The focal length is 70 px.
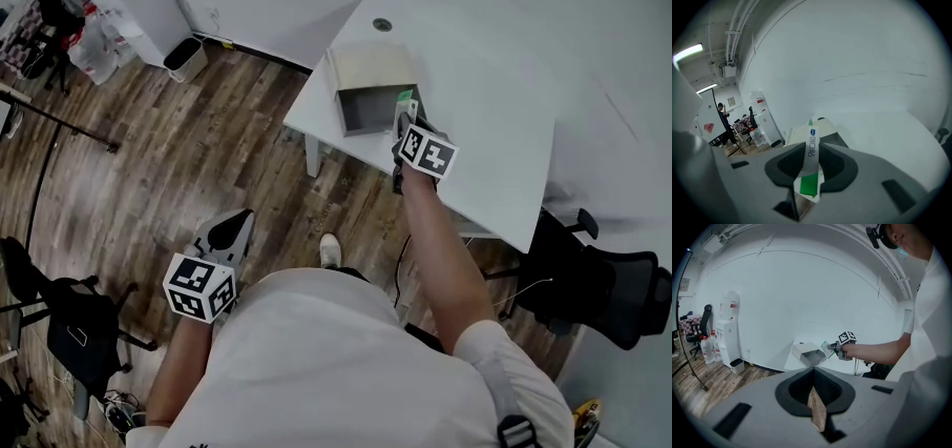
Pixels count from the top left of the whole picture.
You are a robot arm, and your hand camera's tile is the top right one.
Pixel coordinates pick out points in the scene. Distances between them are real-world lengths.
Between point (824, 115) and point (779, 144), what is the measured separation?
1144mm

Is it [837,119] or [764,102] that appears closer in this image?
[837,119]

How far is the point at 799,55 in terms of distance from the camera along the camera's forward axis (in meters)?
0.497

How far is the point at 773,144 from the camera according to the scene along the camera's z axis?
3.845ft

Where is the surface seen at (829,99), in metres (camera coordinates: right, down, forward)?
(0.155, -0.113, 0.546)

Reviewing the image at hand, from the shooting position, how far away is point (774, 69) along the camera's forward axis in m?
0.714

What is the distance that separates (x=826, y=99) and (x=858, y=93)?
10.43 inches

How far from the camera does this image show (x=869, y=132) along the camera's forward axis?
0.880 ft

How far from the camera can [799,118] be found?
0.833 metres

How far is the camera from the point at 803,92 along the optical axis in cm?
65.1

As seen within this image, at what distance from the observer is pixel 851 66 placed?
36.3 centimetres

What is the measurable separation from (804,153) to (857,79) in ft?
1.742

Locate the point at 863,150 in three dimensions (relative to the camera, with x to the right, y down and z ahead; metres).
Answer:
(0.210, 0.154, 0.203)

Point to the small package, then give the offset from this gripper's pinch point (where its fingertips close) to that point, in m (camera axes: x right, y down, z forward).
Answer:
(811,161), offset (0.006, 0.023, -0.019)

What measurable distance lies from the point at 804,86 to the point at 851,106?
463mm

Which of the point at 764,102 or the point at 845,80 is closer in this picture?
the point at 845,80

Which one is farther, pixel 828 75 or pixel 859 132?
pixel 828 75

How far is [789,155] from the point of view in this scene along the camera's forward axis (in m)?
0.065
